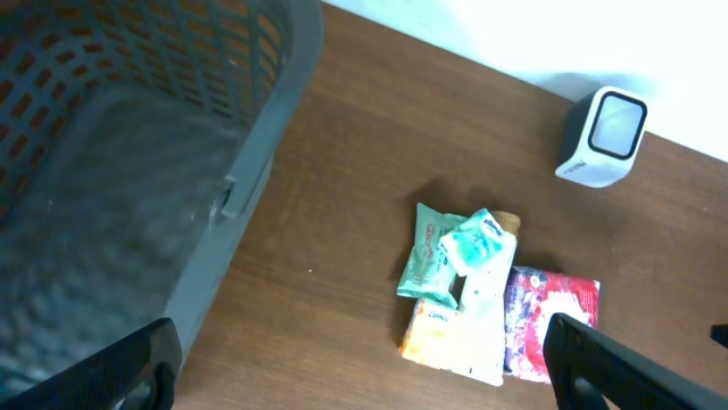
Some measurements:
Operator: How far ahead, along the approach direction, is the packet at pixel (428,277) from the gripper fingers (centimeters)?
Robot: around 30.4 centimeters
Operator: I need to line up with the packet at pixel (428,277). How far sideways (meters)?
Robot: right: 0.079 meters
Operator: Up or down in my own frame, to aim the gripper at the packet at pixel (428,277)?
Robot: down
